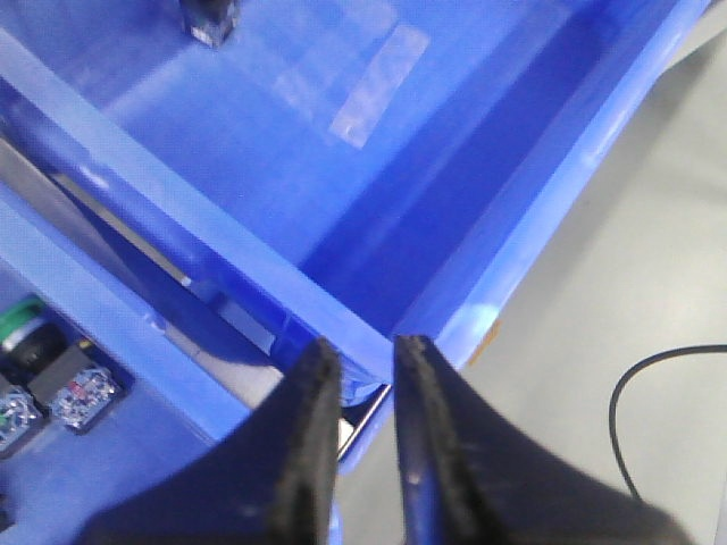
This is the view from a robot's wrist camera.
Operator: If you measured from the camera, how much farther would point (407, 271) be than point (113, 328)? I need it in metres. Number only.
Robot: 0.206
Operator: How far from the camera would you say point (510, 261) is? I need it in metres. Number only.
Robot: 0.242
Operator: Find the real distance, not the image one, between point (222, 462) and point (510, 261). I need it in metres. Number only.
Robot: 0.188
